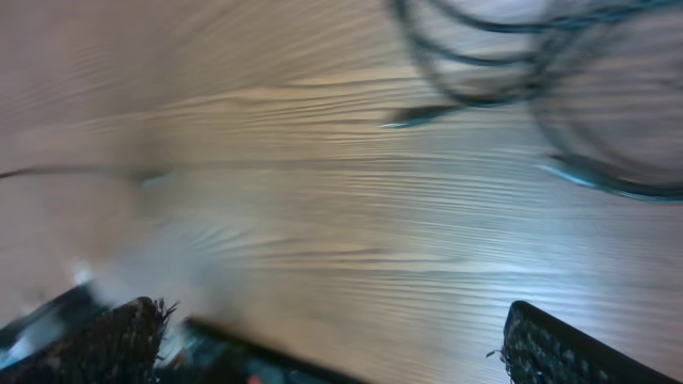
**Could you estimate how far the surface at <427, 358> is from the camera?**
36.0 cm from the camera.

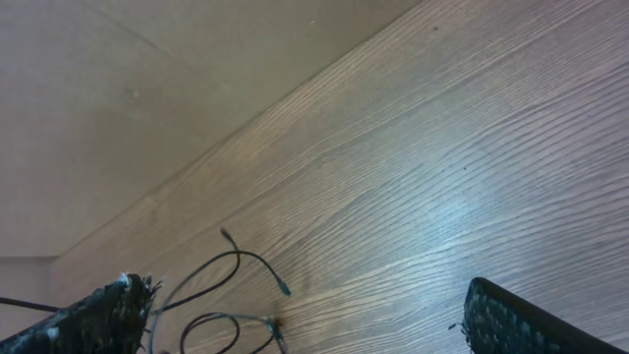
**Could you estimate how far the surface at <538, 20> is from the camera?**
45.6 cm from the camera.

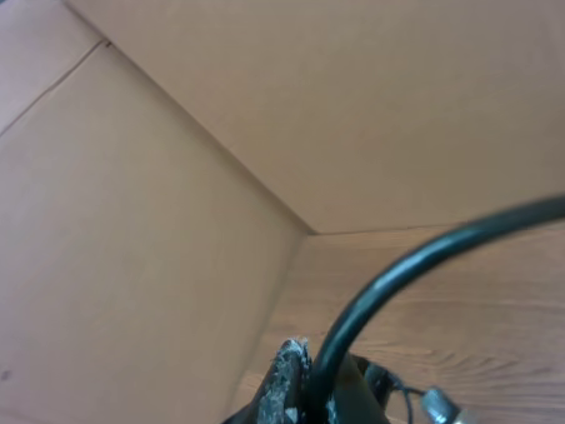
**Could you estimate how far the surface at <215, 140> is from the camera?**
98.8 cm from the camera.

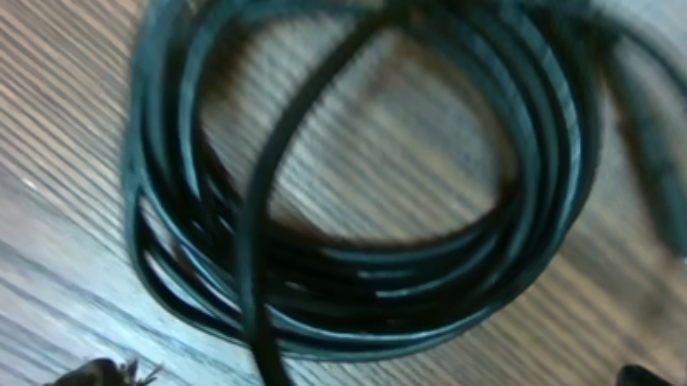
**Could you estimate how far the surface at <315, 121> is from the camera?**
14.7 cm from the camera.

